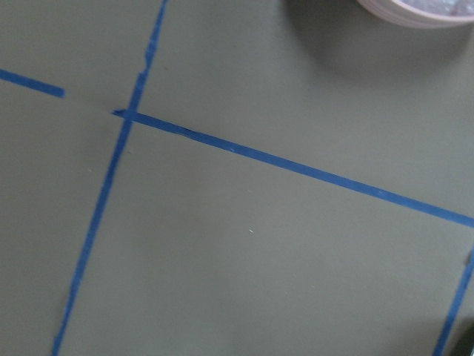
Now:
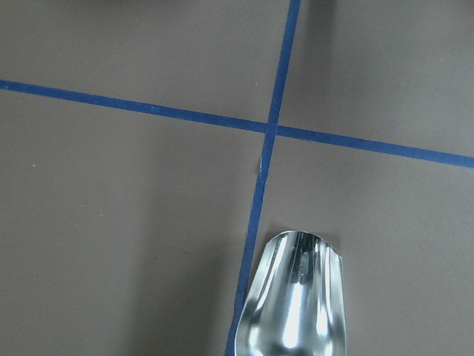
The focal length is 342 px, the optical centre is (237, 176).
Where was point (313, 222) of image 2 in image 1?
out of view
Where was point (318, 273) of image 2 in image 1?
out of view
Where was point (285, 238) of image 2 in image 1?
out of view
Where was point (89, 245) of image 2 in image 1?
[298, 313]
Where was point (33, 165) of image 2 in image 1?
[251, 230]
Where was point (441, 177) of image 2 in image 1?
out of view
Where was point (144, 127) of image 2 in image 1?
[368, 209]
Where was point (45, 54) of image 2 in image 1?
[278, 122]
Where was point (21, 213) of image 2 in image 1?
[232, 276]
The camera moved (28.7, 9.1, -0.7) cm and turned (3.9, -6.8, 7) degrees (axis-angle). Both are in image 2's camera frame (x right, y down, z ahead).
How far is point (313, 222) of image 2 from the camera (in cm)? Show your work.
Same point in image 1: out of view, so can't triangulate
Depth ≈ 34.1 cm
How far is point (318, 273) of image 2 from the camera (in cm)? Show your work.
Same point in image 1: out of view, so can't triangulate
Depth ≈ 32.6 cm
